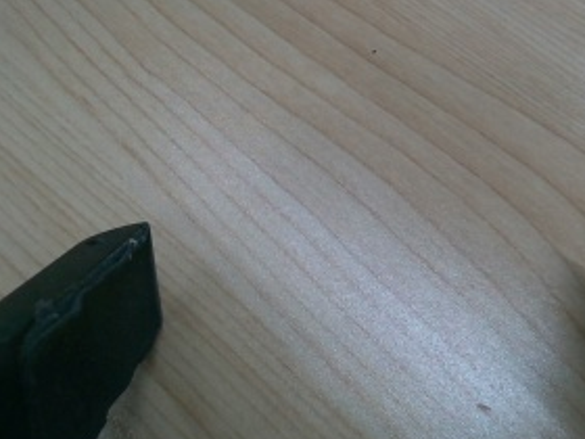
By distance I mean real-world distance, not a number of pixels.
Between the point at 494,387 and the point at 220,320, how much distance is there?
0.191 feet

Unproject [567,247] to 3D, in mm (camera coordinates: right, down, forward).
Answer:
(63, 7, 98)

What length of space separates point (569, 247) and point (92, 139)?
121mm

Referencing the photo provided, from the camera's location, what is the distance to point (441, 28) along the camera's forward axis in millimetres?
131

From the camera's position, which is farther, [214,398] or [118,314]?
[214,398]

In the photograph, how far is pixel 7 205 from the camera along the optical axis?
11.7 centimetres

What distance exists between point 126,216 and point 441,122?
0.271ft

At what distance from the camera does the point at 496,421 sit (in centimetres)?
8.5

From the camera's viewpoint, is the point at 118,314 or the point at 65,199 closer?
the point at 118,314

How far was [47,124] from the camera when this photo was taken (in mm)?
127

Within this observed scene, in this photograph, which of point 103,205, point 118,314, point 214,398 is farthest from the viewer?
point 103,205

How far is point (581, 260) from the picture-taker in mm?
97

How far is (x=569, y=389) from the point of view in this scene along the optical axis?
0.086 metres

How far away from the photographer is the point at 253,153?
11.7 cm

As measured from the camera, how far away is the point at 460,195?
0.350ft

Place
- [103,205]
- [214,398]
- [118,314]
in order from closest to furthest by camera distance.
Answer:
1. [118,314]
2. [214,398]
3. [103,205]

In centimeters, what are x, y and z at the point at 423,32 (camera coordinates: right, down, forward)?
(3.9, -5.6, 13.1)

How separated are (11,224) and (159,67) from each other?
5.6cm

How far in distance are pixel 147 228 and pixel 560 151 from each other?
9.9cm

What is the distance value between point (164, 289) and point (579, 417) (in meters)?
0.090

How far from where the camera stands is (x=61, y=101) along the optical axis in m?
0.131

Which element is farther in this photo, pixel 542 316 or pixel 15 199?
pixel 15 199

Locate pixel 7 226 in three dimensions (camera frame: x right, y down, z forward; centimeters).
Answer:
(-6.7, 0.2, 11.5)
